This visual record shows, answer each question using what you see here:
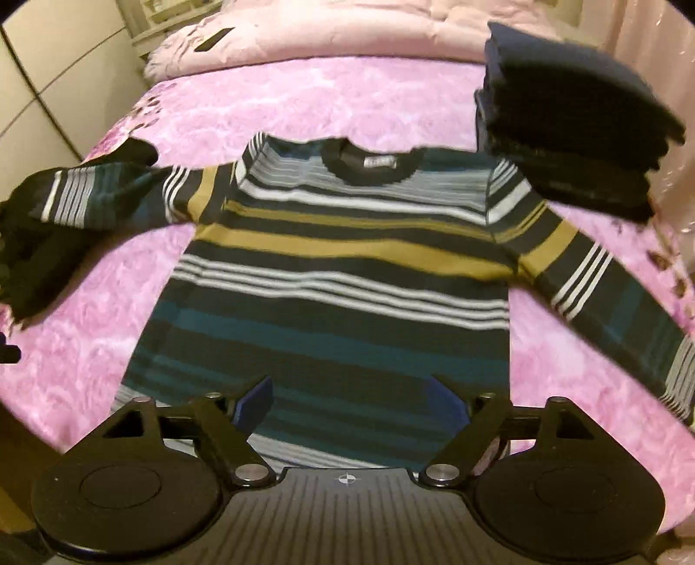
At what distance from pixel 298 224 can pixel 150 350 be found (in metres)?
0.266

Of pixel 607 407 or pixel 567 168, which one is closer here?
pixel 607 407

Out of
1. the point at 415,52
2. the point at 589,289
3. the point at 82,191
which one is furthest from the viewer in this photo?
the point at 415,52

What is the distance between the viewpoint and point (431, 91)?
0.611 metres

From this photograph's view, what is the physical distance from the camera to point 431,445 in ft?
0.939

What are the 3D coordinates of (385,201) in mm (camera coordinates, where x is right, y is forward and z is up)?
(59, 444, 147)

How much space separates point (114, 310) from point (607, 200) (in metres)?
0.802

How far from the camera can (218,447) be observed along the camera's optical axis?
0.066 metres

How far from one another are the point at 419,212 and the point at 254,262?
0.233 metres

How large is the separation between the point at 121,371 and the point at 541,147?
2.234 ft

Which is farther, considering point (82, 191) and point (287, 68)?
point (287, 68)

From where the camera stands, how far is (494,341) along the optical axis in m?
0.329

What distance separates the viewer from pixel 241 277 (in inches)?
16.04

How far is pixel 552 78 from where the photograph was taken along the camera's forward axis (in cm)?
27.4

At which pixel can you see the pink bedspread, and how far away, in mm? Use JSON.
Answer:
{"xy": [348, 95], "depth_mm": 621}

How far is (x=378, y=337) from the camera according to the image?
1.151ft

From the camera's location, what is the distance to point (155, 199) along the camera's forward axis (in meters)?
0.476

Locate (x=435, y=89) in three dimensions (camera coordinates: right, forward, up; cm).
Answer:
(21.4, 61.6, 50.4)
